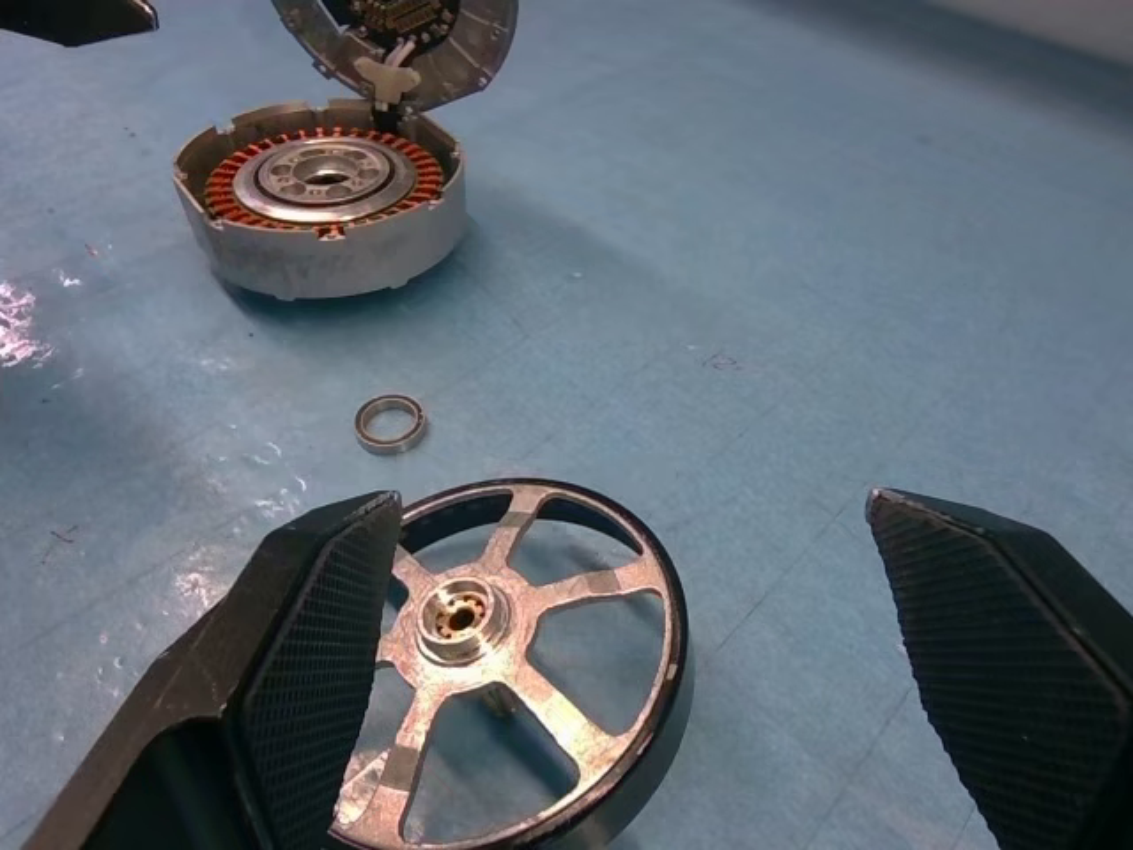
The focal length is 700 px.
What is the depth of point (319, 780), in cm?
7.4
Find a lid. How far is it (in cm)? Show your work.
Location: (438, 52)
Edges: (312, 55), (505, 55)
Apparent span = 505 - 312 = 193 px
Physical span: about 6.9 cm
Distance from the camera = focal length * physical span / apparent span = 700 * 6.9 / 193 = 25.0 cm
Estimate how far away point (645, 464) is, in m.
0.207
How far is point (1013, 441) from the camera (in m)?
0.227
